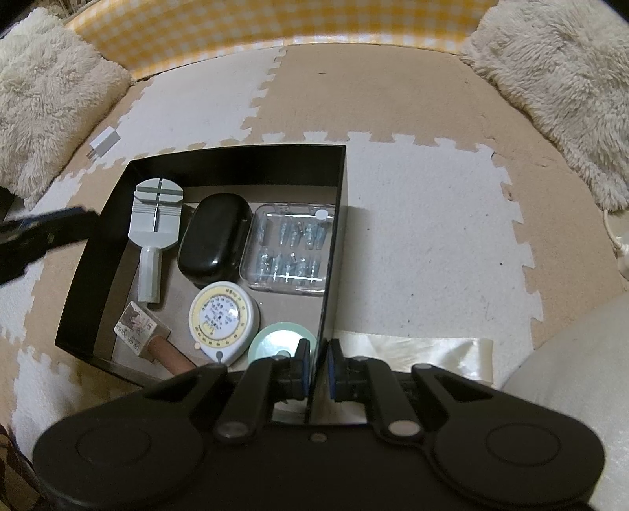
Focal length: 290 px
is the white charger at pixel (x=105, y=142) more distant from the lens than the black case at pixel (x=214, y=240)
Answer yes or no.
Yes.
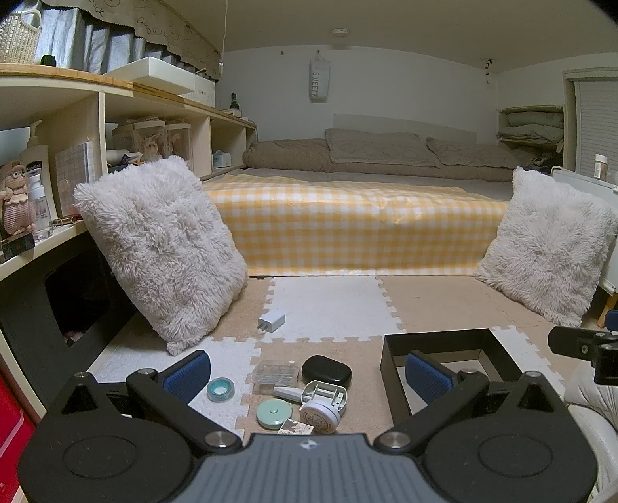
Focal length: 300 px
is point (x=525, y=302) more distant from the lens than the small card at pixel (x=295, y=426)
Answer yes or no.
Yes.
